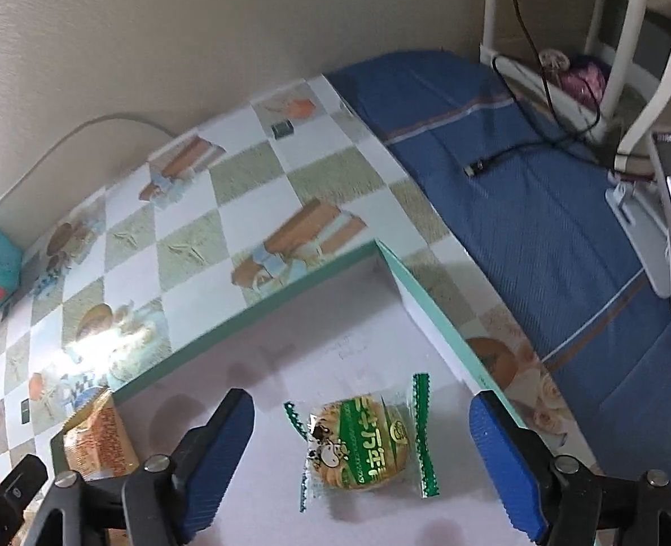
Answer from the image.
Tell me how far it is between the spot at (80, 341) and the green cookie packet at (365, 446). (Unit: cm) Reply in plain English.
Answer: My estimate is 26.6 centimetres.
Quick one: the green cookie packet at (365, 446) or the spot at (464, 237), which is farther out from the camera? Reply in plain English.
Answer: The spot at (464, 237) is the more distant one.
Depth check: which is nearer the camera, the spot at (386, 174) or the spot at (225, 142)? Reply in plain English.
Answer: Going with the spot at (386, 174).
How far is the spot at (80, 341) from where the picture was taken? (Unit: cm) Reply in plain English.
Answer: Its depth is about 25.0 centimetres.
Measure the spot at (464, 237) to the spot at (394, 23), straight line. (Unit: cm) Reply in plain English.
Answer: That's roughly 32.4 centimetres.
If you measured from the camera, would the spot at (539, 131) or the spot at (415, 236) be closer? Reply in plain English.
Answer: It looks like the spot at (415, 236) is nearer.
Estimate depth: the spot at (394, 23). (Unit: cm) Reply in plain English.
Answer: Its depth is about 36.1 centimetres.
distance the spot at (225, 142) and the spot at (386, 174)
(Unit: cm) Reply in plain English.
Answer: About 17.7 centimetres.
